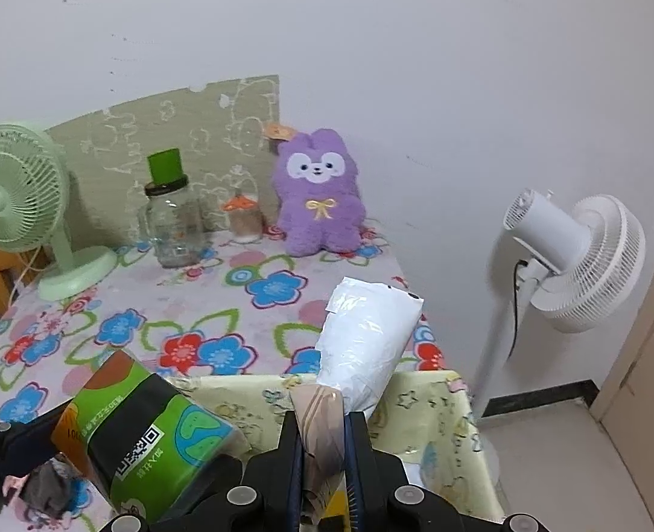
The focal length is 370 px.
From the viewpoint of this photo, the white floor fan at pixel <573, 261> is 566 millimetres away.
Out of the white plastic-wrapped pack at pixel <368, 345> and the surface at <631, 265>, closest to the camera is the white plastic-wrapped pack at pixel <368, 345>.
Relative to the camera, the surface at <446, 391> sits at a depth of 214 millimetres.
